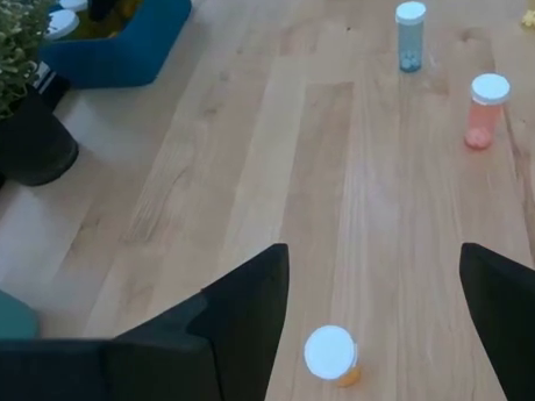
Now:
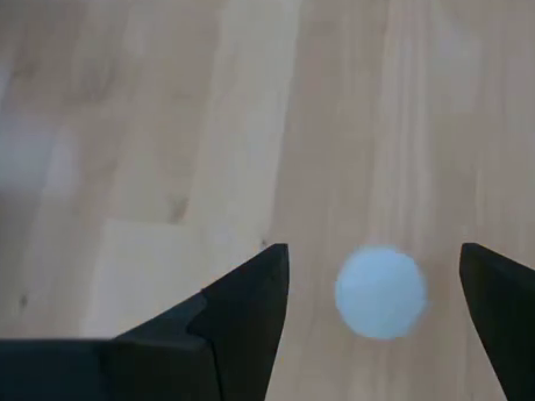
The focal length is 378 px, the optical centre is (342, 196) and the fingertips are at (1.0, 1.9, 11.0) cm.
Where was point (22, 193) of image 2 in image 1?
[76, 312]
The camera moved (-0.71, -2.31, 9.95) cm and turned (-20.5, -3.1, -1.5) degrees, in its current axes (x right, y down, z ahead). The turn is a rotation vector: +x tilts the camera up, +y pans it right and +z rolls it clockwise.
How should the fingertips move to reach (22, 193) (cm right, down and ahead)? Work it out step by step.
Match in image 1: (76, 312)
Lens distortion: small
With the camera's turn undone = (76, 312) rotated by (20.5, 3.1, 1.5) degrees = (114, 166)
Parallax in x = 114 - 22 = 92 px
Pixels from centre = 114 - 342 = -228 px
Depth = (focal length · move right - pixels from centre · move ahead) / parallax = (378 · (-0.71) - (-228) · 9.95) / 92 = (-268.38 - (-2268.6)) / 92 = 2000.22 / 92 = 21.7 cm
Right of the camera ≈ -18.7 cm
Down from the camera ≈ -0.2 cm
Offset = (right, down, depth) - fingertips = (-18.7, -0.2, 21.7) - (1.0, 1.9, 11.0) = (-19.7, -2.1, 10.7) cm
Between the fingers? no
